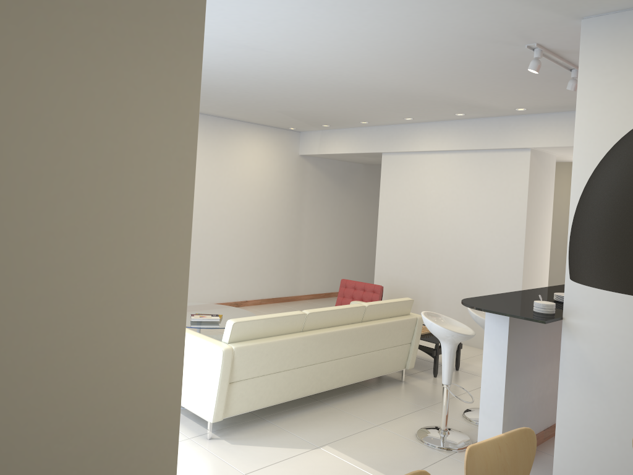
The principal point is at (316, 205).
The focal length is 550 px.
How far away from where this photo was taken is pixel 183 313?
2071 mm

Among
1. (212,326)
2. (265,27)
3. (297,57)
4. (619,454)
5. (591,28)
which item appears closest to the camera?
(619,454)

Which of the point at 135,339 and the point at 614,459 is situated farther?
the point at 614,459

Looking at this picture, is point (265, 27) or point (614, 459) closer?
point (614, 459)

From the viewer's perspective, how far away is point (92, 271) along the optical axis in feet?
5.98

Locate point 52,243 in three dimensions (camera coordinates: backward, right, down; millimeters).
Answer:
(-1729, -835, 123)

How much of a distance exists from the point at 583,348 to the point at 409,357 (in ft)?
8.26

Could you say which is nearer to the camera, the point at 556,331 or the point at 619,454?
the point at 619,454

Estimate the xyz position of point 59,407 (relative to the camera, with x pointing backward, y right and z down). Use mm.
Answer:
(-1768, -830, 653)

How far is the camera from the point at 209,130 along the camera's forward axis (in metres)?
8.90

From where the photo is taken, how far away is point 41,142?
169 centimetres

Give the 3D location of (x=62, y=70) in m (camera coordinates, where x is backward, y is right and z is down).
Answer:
(-1.73, -0.80, -0.43)

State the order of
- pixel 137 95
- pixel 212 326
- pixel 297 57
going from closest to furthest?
pixel 137 95 → pixel 297 57 → pixel 212 326

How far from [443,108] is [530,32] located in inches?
123

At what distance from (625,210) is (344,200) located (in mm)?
10043

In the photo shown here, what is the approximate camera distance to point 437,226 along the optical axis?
8.14 meters

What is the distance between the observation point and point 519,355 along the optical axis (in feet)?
13.7

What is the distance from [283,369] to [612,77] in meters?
3.25

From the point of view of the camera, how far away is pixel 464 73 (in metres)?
5.26

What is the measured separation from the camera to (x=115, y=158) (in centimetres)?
186

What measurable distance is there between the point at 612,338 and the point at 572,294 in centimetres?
35

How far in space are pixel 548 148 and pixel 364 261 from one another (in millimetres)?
5397

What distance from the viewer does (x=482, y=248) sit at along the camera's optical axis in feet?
25.0
